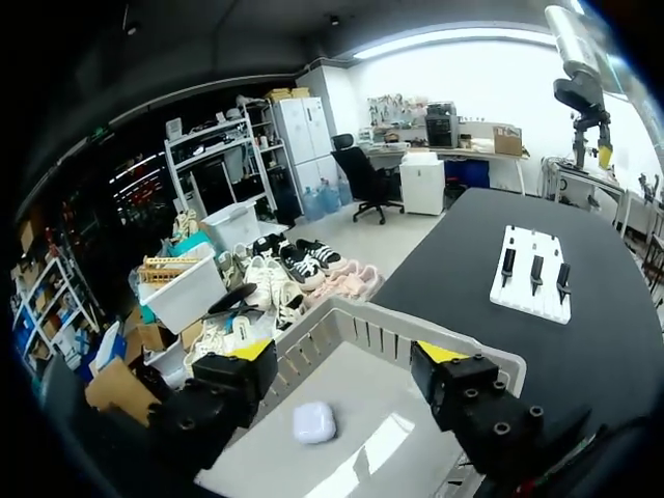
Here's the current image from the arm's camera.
What distance separates the point at 297,114 from the camera? In feet, please. Roughly is fine. Tell me briefly. Estimated at 9 feet.
Can you tell if the point at 426,150 is closer to the camera than the pale earbud case seen at 314,422? Yes or no? No
Determine the additional camera distance of the point at 256,214 over the point at 228,239. In feet, please. Roughly is fine. Tell me briefly. Just about 6 feet.
What's the distance to the point at 226,287 from the camera position? In feet, please. Roughly is fine. Tell me briefly. About 3 feet.
Compare the depth of the point at 284,172 and the point at 476,141. Which is farther? Tell me briefly. The more distant is the point at 284,172.
